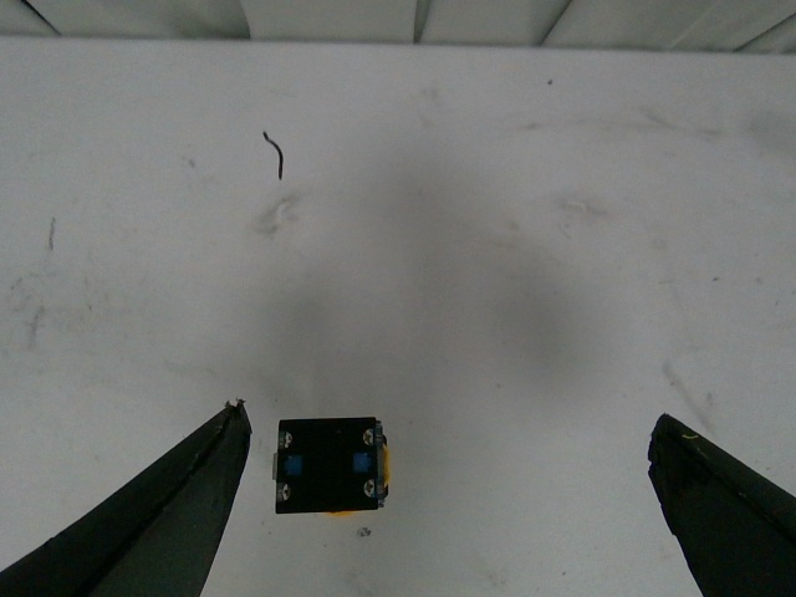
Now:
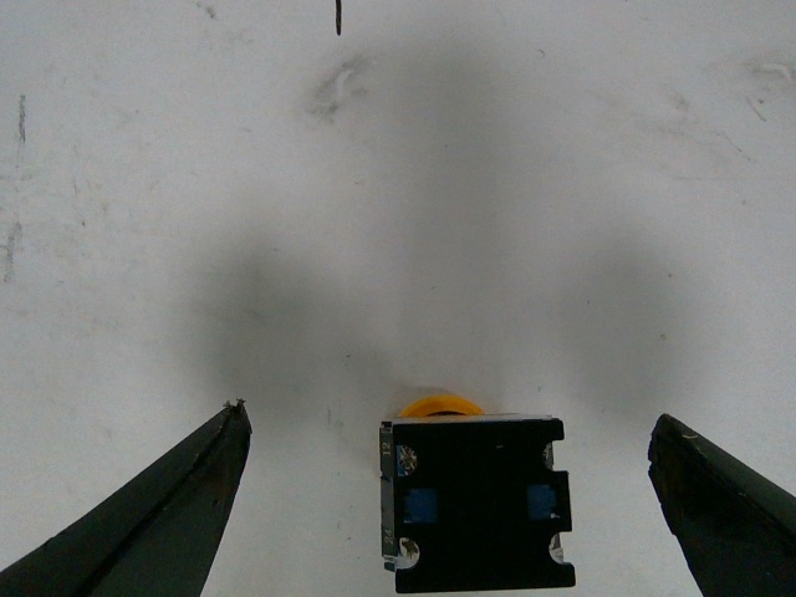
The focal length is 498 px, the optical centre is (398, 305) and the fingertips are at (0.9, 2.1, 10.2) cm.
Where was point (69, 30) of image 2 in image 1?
[90, 174]
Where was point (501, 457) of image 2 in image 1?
[339, 437]
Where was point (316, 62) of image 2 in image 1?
[263, 198]
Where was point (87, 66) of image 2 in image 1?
[101, 199]
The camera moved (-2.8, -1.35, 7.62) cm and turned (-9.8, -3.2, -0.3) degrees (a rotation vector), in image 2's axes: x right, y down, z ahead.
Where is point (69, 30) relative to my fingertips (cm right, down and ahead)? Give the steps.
Match in image 1: (90, 174)
Lens distortion: small
Without the rotation = (90, 174) rotated by (9.8, 3.2, 0.3) degrees = (111, 82)
Disparity in y = 82 - 30 = 52 px
Pixels from centre = 82 - 305 = -223 px
Depth = (focal length × move down - pixels from centre × move ahead) / disparity = (498 × (-1.35) - (-223) × 7.62) / 52 = (-672.3 - (-1699.26)) / 52 = 1026.96 / 52 = 19.7 cm
Right of the camera ≈ -13.2 cm
Down from the camera ≈ -11.0 cm
From the fingertips = (right, down, depth) - fingertips = (-13.2, -11.0, 19.7) - (0.9, 2.1, 10.2) = (-14.1, -13.1, 9.5) cm
Between the fingers? no
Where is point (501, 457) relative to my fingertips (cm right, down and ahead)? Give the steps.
Match in image 1: (339, 437)
Lens distortion: small
Without the rotation = (339, 437) rotated by (9.8, 3.2, 0.3) degrees = (368, 348)
Disparity in x = 368 - 501 = -133 px
Pixels from centre = 368 - 398 = -30 px
Depth = (focal length × move right - pixels from centre × move ahead) / disparity = (498 × (-2.8) - (-30) × 7.62) / (-133) = (-1394.4 - (-228.6)) / (-133) = -1165.8 / (-133) = 8.8 cm
Right of the camera = (x - centre x) × depth / focal length = (501 - 398) × 8.8 / 498 = 1.8 cm
Down from the camera = (y - centre y) × depth / focal length = (457 - 305) × 8.8 / 498 = 2.7 cm
From the fingertips = (right, down, depth) - fingertips = (1.8, 2.7, 8.8) - (0.9, 2.1, 10.2) = (0.9, 0.6, -1.4) cm
Between the fingers? yes
